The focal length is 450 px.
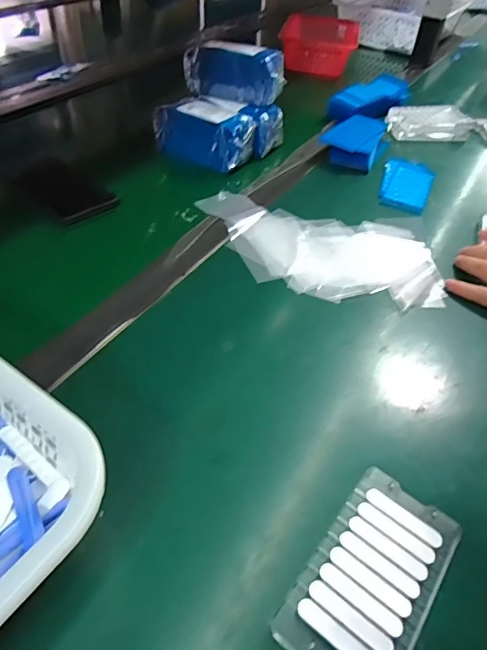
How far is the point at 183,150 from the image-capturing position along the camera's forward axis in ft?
2.060

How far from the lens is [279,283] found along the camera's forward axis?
18.16 inches

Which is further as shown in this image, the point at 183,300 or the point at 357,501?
the point at 183,300

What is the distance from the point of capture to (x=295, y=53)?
2.941 feet

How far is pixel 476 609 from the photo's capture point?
0.267 m

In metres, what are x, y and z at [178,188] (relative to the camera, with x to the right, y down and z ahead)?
(-0.085, -0.180, 0.600)

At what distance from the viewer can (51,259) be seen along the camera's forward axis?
457mm

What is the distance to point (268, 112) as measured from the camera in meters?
0.629

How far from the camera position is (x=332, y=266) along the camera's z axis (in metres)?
0.482

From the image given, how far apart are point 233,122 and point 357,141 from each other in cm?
17.8

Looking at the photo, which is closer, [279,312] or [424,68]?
[279,312]

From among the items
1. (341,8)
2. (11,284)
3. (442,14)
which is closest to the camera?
(11,284)

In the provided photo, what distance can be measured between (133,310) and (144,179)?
0.262 meters

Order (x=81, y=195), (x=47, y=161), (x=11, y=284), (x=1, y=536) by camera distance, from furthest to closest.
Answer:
(x=47, y=161) > (x=81, y=195) > (x=11, y=284) > (x=1, y=536)

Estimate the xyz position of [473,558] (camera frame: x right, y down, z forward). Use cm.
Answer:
(14.5, 14.6, 28.6)

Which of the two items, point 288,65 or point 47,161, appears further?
point 288,65

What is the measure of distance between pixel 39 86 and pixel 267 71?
1.377 ft

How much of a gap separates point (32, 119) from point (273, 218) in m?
0.390

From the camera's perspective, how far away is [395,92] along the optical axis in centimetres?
75.0

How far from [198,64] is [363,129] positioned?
0.255 meters

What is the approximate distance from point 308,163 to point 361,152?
72 mm

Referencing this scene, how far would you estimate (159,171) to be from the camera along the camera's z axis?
629mm

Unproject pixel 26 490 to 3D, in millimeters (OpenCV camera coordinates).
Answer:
(-117, 90, 246)
